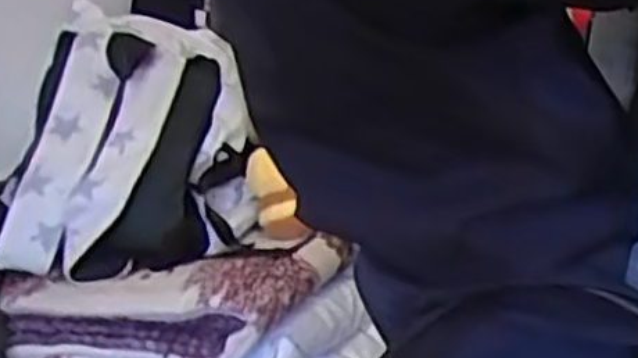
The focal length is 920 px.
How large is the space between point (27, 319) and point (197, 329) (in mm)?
176

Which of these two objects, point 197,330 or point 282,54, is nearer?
point 282,54

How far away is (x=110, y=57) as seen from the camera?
3.496 ft

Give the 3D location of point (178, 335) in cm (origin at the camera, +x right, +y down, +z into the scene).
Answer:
(-13.3, 15.1, 91.4)

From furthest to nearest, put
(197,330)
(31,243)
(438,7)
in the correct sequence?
(31,243)
(197,330)
(438,7)

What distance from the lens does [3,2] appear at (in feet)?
4.690

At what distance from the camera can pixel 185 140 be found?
1.003 metres

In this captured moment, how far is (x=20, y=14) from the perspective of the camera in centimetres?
145.5

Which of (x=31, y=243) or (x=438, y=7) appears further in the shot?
(x=31, y=243)

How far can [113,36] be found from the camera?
3.533ft

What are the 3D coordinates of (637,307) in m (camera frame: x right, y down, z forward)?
(0.128, 0.052, 0.356)

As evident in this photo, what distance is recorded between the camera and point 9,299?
967 mm

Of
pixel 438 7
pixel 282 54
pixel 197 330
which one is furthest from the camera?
pixel 197 330

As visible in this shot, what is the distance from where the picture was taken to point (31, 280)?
98.2 cm

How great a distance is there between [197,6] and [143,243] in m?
0.463

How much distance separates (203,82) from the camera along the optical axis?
1.034 meters

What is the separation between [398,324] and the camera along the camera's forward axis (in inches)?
16.16

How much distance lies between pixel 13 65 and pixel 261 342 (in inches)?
27.64

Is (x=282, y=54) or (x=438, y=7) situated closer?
(x=438, y=7)

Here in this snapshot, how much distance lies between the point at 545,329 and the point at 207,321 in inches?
22.96

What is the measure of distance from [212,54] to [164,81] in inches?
2.64

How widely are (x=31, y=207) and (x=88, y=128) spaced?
10.3 centimetres

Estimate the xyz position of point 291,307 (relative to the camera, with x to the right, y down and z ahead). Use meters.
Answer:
(-0.026, 0.130, 0.938)
